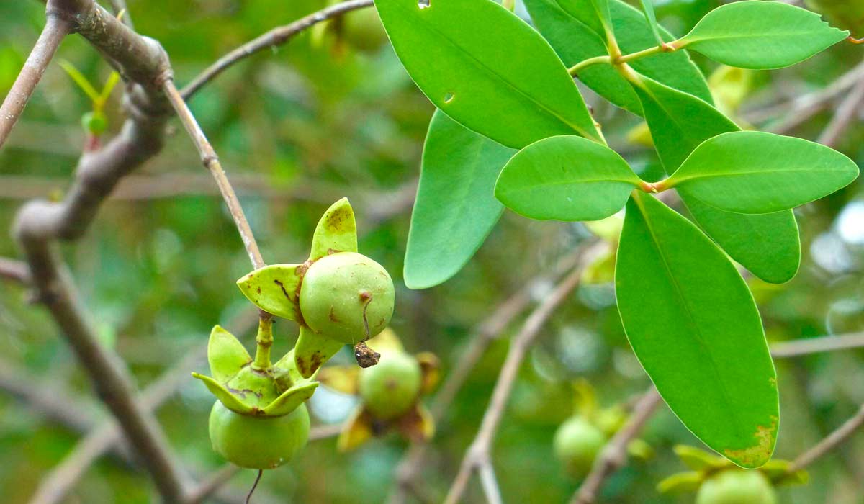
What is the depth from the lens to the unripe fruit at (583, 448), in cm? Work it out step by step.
Edges: (595, 424), (564, 465)
Real size parallel to the image plane: about 2.4 cm
Size in the image = sqrt((595 - 564)^2 + (465 - 424)^2) = 51 px
Focal length: about 2240 px
Depth = focal length * real size / size in the image = 2240 * 2.4 / 51 = 105.4 cm
